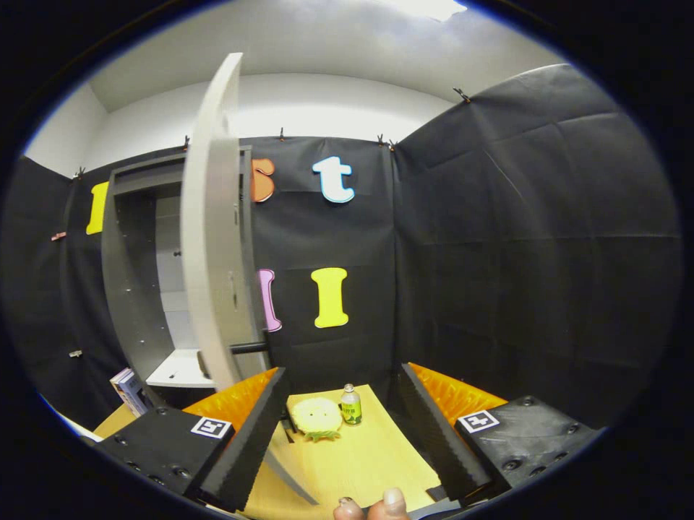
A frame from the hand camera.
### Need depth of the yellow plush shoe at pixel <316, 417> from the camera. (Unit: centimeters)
56 centimeters

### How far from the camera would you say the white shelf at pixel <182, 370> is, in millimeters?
462 millimeters

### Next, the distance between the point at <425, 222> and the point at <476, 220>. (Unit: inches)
11 inches

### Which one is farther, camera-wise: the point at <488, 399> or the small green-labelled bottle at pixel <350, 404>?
The small green-labelled bottle at pixel <350, 404>

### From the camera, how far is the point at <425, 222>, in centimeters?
93 centimeters

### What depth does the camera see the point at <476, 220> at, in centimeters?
68 centimeters

